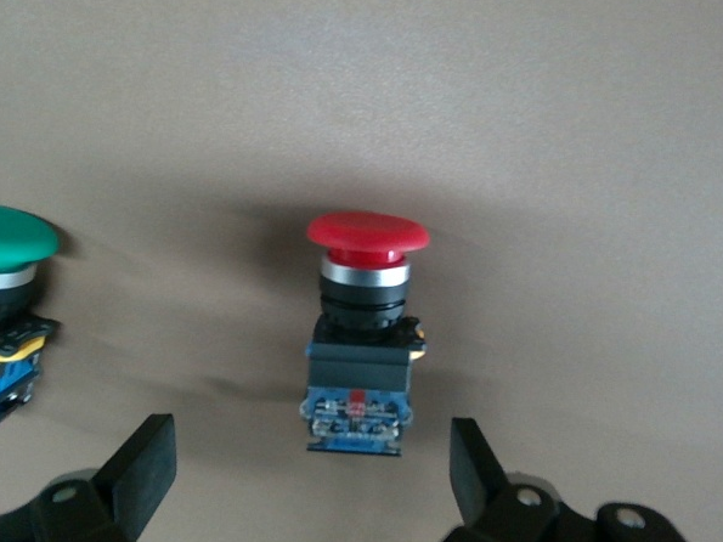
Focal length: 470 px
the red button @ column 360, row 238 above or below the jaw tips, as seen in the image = above
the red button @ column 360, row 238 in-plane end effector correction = right by 14 mm, up by 68 mm
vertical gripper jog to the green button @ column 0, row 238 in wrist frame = up by 67 mm
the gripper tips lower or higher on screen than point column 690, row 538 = higher
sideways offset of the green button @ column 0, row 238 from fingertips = left by 101 mm
